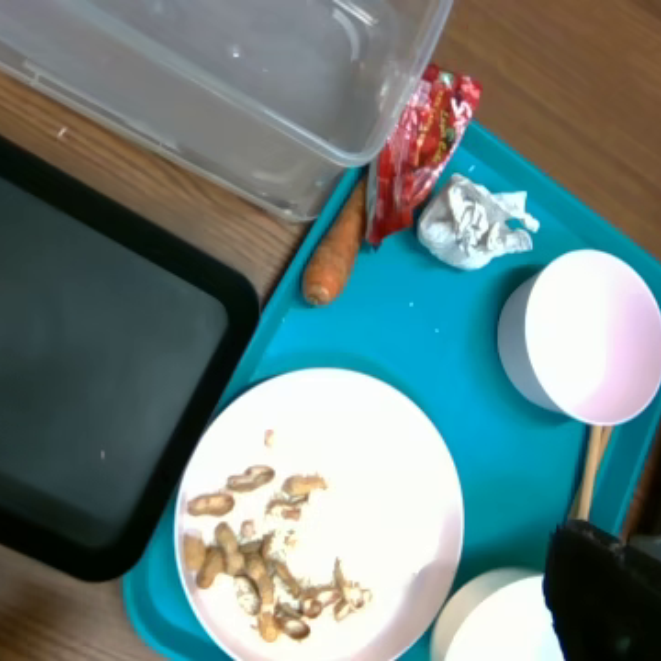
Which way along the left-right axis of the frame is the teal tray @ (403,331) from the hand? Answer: right
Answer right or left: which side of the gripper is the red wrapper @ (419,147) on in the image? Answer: right
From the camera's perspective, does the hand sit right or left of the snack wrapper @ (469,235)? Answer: left
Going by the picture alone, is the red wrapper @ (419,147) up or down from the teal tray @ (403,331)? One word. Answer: up
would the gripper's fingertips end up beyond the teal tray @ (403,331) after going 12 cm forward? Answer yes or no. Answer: no
